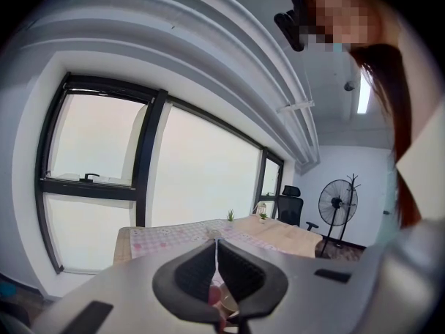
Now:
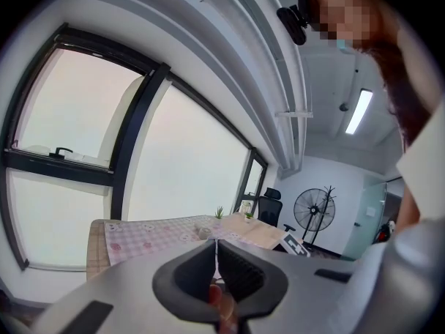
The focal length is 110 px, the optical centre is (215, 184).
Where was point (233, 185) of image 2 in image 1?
[249, 188]
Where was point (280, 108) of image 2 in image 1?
[280, 104]
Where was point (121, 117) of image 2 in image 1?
[135, 142]
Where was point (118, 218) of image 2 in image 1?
[142, 226]
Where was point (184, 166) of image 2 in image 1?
[196, 176]
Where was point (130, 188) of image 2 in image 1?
[151, 200]
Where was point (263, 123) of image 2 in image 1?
[268, 121]
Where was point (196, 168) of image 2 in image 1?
[208, 176]
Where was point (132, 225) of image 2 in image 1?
[152, 230]
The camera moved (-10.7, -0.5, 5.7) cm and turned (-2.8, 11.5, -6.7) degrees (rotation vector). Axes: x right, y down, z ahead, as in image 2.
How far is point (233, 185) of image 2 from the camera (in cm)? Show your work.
In image 1: (249, 188)
Lens distortion: small
Corrected for the turn = (249, 188) rotated by (2.8, -11.5, 6.7) degrees = (226, 185)
Disparity in x = 226 − 233 = -7 px, too small to triangulate
Estimated depth ≈ 173.2 cm
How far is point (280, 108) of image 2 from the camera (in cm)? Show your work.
In image 1: (280, 104)
Lens distortion: too large to triangulate
Estimated depth ≈ 94.5 cm
